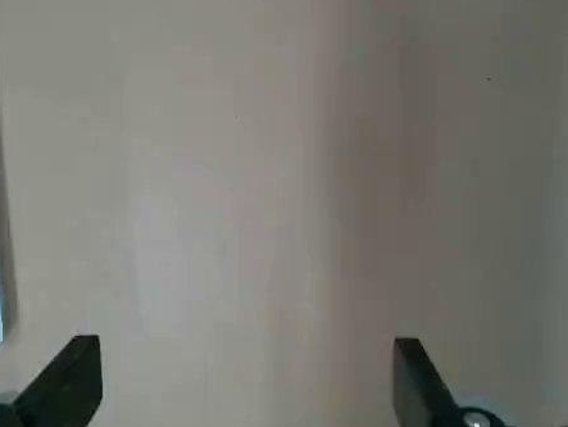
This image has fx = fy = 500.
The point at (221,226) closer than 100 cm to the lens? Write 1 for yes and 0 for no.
1
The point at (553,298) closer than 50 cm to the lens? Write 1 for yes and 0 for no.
0
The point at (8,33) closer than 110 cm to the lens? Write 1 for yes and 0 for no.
1
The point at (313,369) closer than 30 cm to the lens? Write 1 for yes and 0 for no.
0
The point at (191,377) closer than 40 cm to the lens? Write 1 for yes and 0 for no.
0
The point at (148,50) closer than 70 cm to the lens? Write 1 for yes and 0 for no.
1
